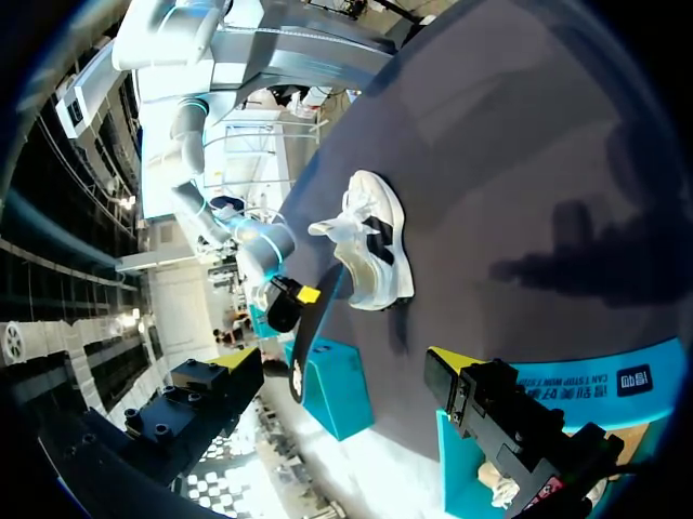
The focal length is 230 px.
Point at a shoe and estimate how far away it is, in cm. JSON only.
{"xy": [369, 224], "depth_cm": 42.4}
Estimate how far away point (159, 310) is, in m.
4.966
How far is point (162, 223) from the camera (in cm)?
491.0
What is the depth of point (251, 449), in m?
5.564
